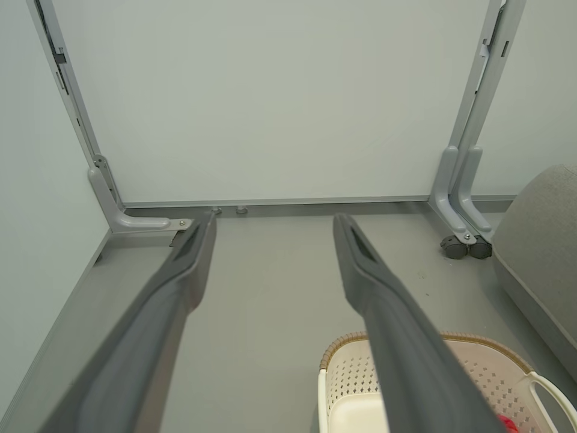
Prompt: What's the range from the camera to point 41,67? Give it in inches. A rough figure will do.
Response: 20 inches

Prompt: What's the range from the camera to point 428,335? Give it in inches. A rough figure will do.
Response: 3 inches

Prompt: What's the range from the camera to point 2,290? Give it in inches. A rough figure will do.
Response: 16 inches

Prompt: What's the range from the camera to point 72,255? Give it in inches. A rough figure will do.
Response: 23 inches

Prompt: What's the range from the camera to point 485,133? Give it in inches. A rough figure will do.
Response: 32 inches

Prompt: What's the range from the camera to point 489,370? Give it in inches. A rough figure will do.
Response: 18 inches

